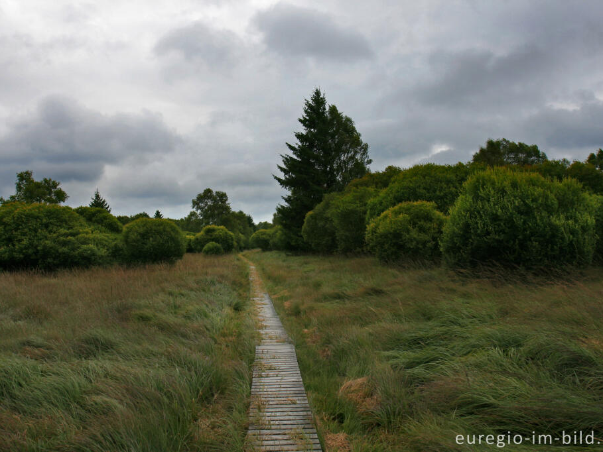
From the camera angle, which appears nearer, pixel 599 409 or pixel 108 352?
pixel 599 409

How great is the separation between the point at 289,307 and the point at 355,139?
2732 cm

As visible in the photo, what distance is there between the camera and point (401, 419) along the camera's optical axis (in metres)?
3.14

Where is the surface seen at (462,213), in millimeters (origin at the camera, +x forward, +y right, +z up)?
(8519, 4308, 325)

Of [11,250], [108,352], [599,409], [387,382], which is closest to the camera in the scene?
[599,409]

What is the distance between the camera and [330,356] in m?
5.07

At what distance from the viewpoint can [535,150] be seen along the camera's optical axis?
141ft

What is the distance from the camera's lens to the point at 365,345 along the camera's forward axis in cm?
478

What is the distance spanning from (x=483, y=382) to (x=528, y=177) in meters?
7.17

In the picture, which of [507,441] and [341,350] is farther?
[341,350]

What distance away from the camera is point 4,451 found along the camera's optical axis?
2.32 metres

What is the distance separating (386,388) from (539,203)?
22.3ft

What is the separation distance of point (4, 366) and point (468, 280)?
328 inches

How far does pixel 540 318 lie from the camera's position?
14.1ft

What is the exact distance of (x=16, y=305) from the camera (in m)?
6.54

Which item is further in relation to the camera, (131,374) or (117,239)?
(117,239)

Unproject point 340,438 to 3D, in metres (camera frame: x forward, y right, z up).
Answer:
(3.01, 0.37, -2.04)

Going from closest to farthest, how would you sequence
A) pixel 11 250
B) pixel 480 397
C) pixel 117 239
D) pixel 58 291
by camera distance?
pixel 480 397 → pixel 58 291 → pixel 11 250 → pixel 117 239

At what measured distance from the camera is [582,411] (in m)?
2.49

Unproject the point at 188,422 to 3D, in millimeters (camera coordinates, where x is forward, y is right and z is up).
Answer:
(2917, -1070, -1862)

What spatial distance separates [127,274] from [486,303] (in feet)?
34.8

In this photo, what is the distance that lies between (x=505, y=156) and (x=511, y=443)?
156 feet

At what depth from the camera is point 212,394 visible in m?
3.66
